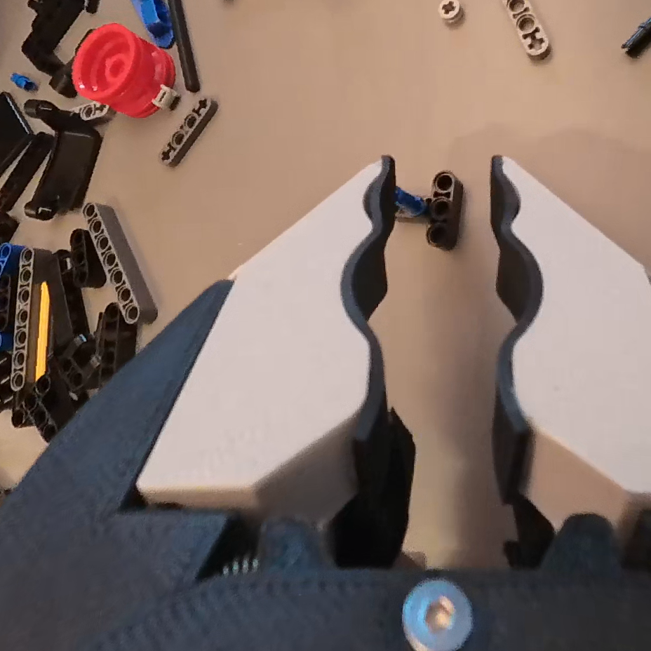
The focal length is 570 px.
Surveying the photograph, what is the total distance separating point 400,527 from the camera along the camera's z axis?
0.173 meters

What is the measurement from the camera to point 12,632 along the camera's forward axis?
2.55 inches

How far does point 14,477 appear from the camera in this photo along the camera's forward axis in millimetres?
258

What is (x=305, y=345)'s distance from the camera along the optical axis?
8.5 centimetres

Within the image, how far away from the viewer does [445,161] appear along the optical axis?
16.8cm

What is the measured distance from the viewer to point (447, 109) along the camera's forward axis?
0.168 m

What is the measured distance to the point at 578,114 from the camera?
14.6 cm
